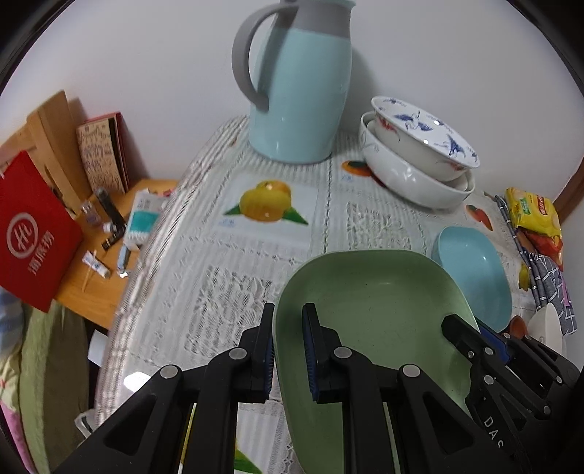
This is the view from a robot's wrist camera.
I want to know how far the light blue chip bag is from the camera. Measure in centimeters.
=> can't see any light blue chip bag
What's the spatial distance between pixel (242, 317) and the light blue jug located at (303, 88)? Measure in centimeters.
=> 24.1
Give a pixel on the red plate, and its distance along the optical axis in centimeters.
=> not in this picture
Where along the depth axis is pixel (345, 70), counting from the camera? Measure in centimeters.
=> 19.2
Can you tell how far the green square plate located at (376, 306) is from the camera? Measure in centimeters.
=> 14.3
